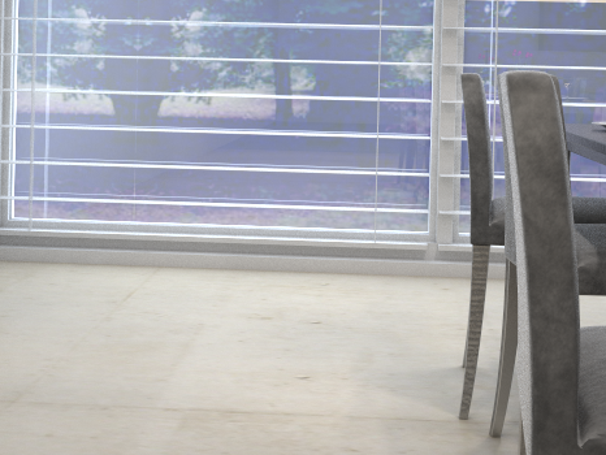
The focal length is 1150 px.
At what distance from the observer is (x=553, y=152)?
3.46ft

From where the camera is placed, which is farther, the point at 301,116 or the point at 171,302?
the point at 301,116

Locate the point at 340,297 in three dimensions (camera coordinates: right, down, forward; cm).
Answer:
(12, 23, 393)

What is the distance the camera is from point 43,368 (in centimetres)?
292

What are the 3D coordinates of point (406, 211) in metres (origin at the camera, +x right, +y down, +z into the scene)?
(0.39, -0.06, 4.40)

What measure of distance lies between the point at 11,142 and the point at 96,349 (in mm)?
1687

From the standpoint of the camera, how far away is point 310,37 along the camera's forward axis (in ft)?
14.6

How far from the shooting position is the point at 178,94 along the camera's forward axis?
4405 millimetres

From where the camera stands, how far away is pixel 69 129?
455 centimetres

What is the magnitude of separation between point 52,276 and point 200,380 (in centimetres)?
148

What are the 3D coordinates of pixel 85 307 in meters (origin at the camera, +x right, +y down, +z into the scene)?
(-0.68, 0.25, 3.65)

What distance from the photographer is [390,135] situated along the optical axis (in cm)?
438

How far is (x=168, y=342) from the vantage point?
3.23m

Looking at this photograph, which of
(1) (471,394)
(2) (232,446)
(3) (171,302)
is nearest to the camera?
(2) (232,446)

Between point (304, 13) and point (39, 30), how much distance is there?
1.06 metres

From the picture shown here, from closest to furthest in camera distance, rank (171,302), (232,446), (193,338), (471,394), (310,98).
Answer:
(232,446) < (471,394) < (193,338) < (171,302) < (310,98)

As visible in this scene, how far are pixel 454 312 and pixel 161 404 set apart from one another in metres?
1.35

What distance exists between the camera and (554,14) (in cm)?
437

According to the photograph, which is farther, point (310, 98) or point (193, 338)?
point (310, 98)

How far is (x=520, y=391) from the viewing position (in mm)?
1318

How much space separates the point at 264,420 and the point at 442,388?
51cm

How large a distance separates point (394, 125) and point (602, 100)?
2.64 ft

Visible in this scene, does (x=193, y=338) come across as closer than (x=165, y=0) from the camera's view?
Yes
